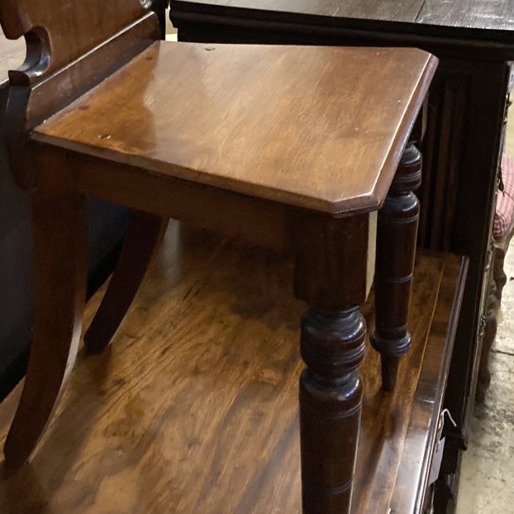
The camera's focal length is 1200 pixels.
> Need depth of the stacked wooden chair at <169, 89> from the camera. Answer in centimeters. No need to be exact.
approx. 119 centimeters
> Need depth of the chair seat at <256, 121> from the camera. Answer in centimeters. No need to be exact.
approx. 110 centimeters
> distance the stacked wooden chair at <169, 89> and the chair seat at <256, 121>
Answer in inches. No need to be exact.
approx. 5 inches
